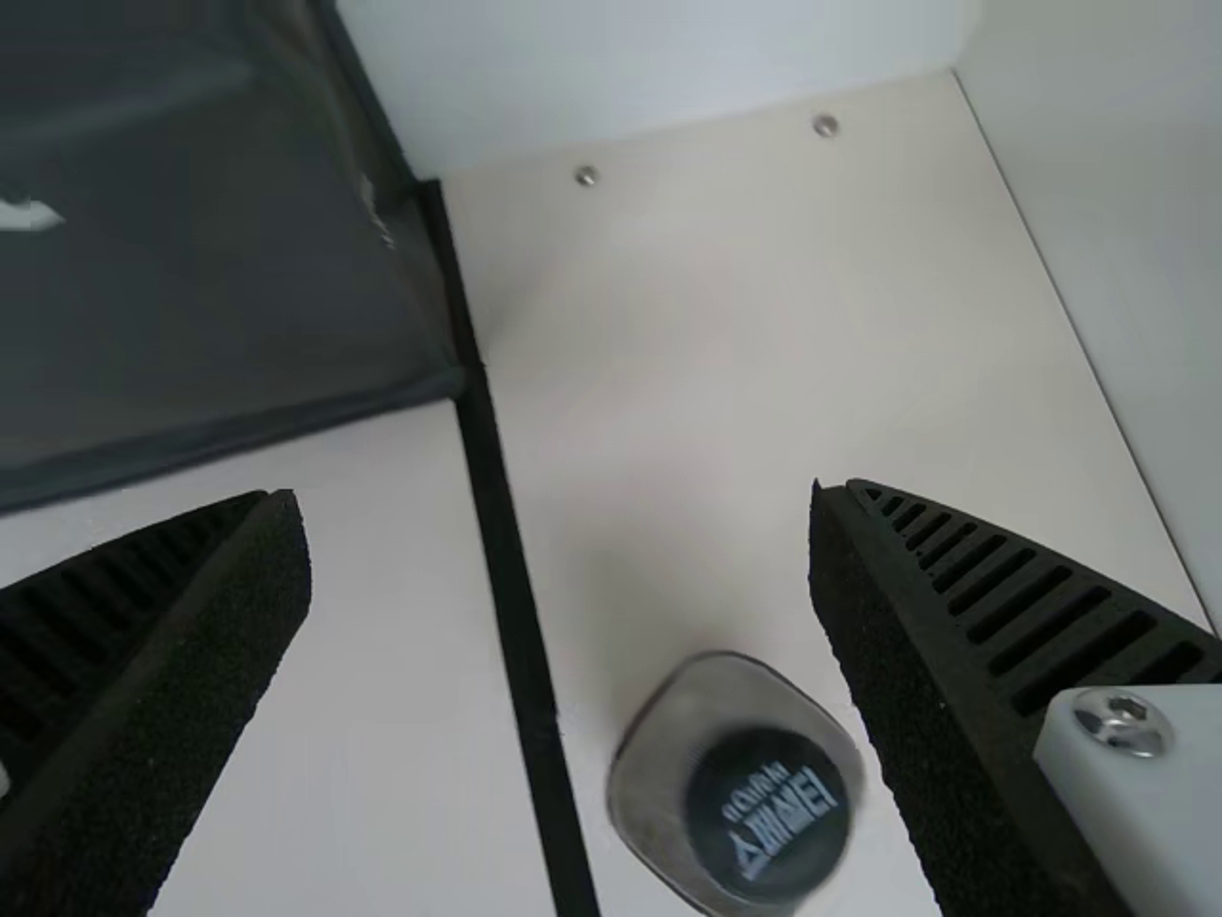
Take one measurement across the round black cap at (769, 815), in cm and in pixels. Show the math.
Real size ≈ 3.7 cm
Endpoints: (686, 815), (848, 815)
Size in pixels = 848 - 686 = 162 px
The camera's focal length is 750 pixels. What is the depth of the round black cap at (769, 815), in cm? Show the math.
Depth = focal length × real size / size in pixels = 750 × 3.7 / 162 = 17.1 cm
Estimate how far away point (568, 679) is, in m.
0.336
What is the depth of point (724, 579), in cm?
34.9
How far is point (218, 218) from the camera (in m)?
0.216
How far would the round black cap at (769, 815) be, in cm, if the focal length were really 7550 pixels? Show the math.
Depth = focal length × real size / size in pixels = 7550 × 3.7 / 162 = 172.4 cm
